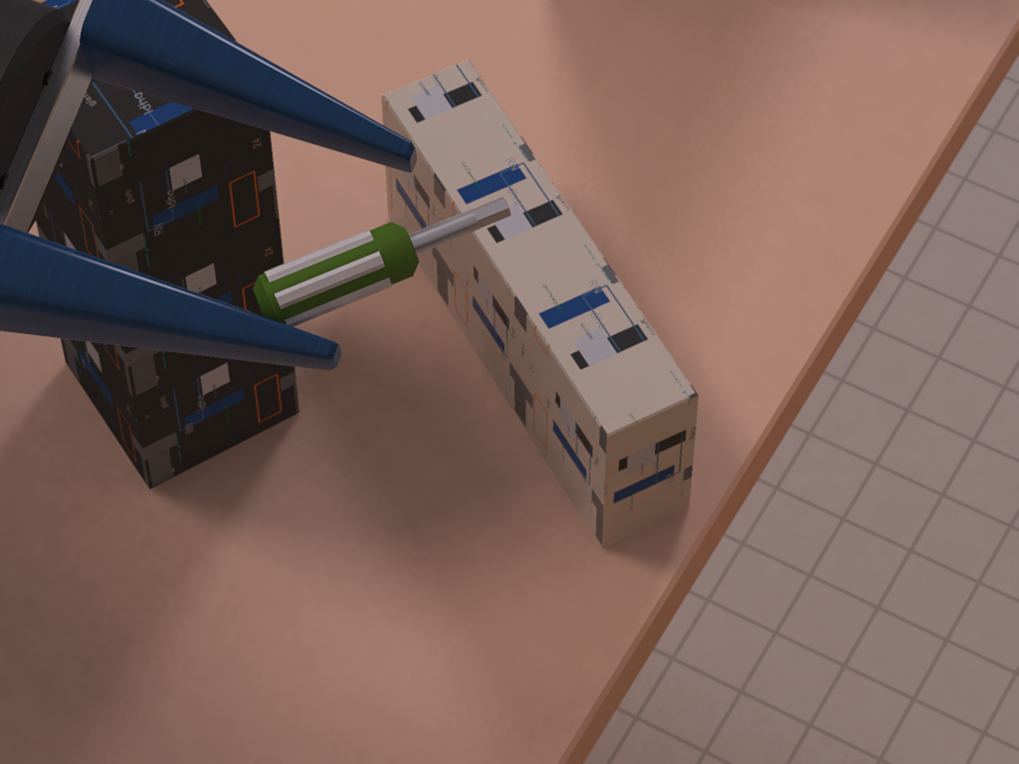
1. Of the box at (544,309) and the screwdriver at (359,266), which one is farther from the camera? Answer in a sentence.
The box is deeper.
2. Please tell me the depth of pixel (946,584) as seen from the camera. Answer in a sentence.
The depth is 2.06 m.
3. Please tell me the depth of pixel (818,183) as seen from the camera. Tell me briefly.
1.34 m from the camera.
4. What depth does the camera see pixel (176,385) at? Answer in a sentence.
It's roughly 1.21 m from the lens.
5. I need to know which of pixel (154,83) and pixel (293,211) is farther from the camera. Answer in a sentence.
My answer is pixel (293,211).
